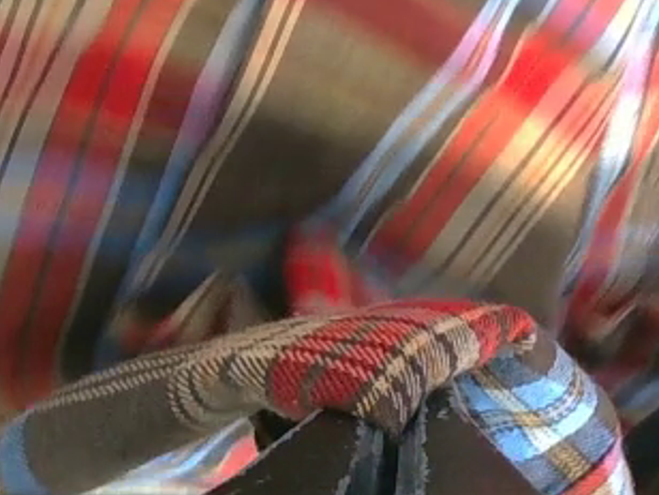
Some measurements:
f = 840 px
What is the direct line distance between the surface at (133,13) and the surface at (484,331)?
a) 16.2 cm
b) 11.2 cm
c) 7.7 cm
d) 23.5 cm
-> b
Is the surface at (375,142) nearer to the point the photo was taken from than the surface at (446,455)?
a) No
b) Yes
-> a
Could you estimate how far the surface at (155,388) is from the camera?
a) 15.0 cm
b) 22.5 cm
c) 10.0 cm
-> a
How far back from the lens is the surface at (484,331)?
a) 14.3 cm
b) 27.0 cm
-> a
farther from camera: the surface at (443,384) or the surface at (133,13)?
a) the surface at (133,13)
b) the surface at (443,384)
-> a
From the camera, how far is the surface at (26,58)?
a) 1.8 cm
b) 4.0 cm
c) 8.8 cm
d) 19.3 cm
-> d
